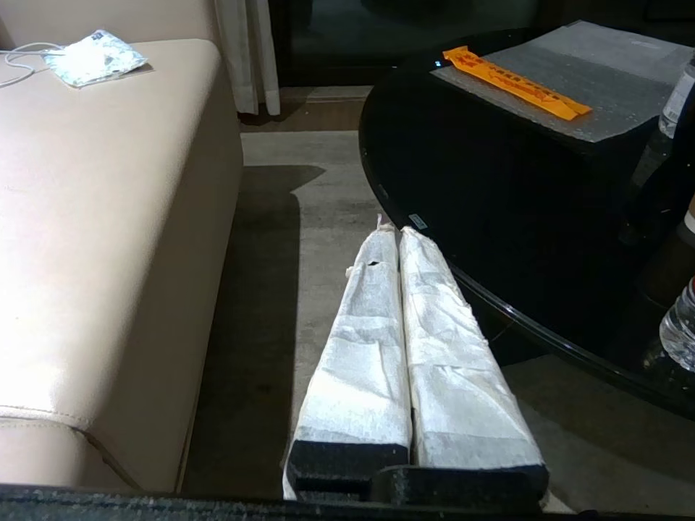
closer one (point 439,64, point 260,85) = point 439,64
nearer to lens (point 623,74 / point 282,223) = point 623,74
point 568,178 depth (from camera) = 56.9 centimeters
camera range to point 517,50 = 86.3 centimeters
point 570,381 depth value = 84.8 centimeters
